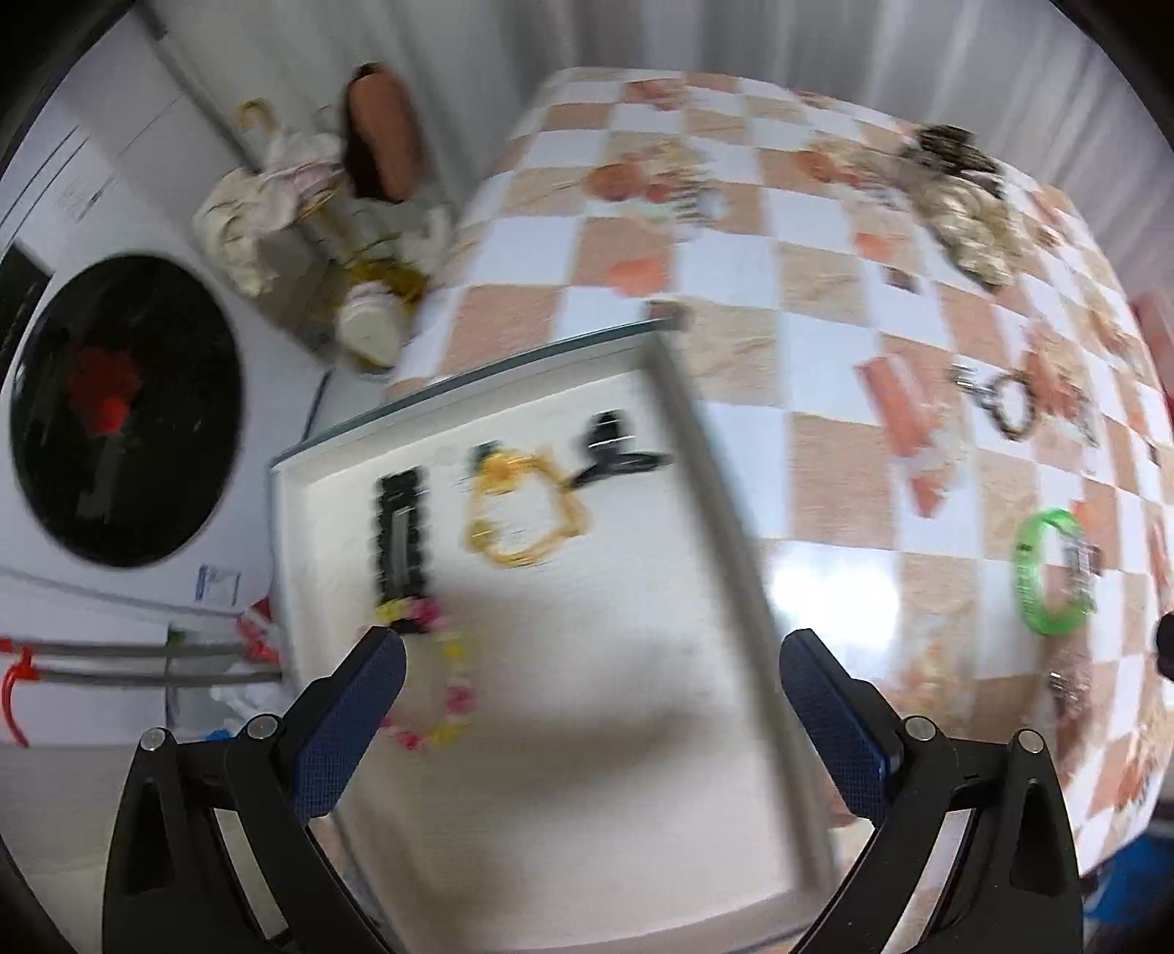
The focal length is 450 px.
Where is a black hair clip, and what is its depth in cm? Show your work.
Position in the image: (605, 442)
Edge pixels: (605, 412), (620, 474)
Apparent size = sqrt((620 - 605)^2 + (474 - 412)^2) = 64 px
Physical size ≈ 2.8 cm
Depth = focal length * physical size / apparent size = 450 * 2.8 / 64 = 19.7 cm
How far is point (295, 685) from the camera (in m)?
0.165
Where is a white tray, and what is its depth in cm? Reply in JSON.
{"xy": [625, 796], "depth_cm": 17.0}
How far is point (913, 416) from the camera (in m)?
0.205
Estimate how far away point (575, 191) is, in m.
0.269
